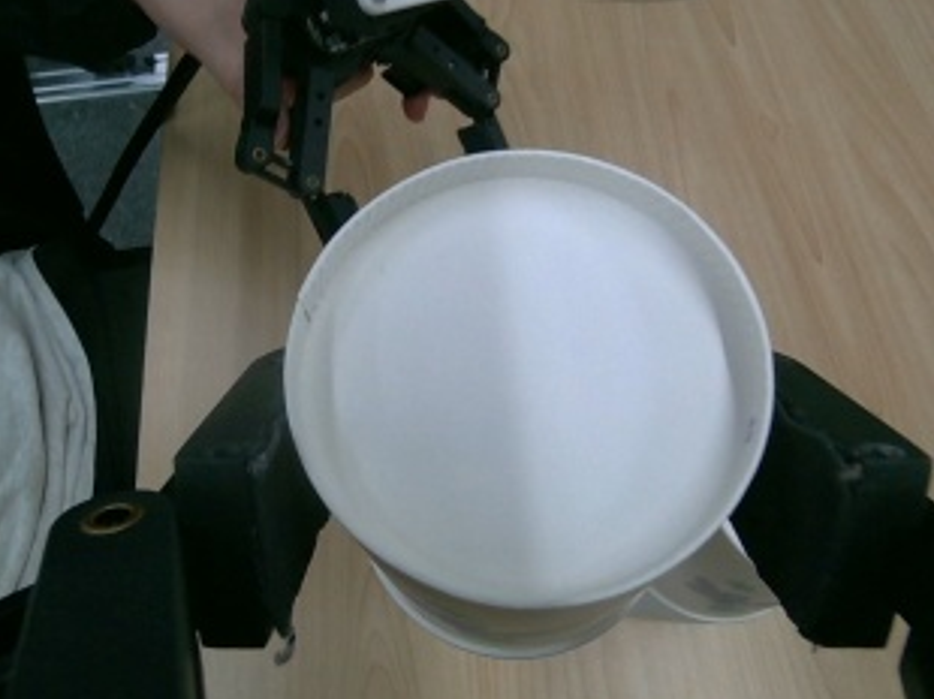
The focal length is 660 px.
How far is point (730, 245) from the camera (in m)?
0.403
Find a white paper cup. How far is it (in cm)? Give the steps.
Pixel: (531, 357)
Opposite edges: (372, 204), (679, 560)
Apparent span = sqrt((679 - 372)^2 + (560 - 204)^2) = 470 px
Actual span ≈ 5.5 cm
Depth = focal length * actual span / apparent span = 660 * 5.5 / 470 = 7.7 cm
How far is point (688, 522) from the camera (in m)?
0.071
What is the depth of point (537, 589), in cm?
6.9
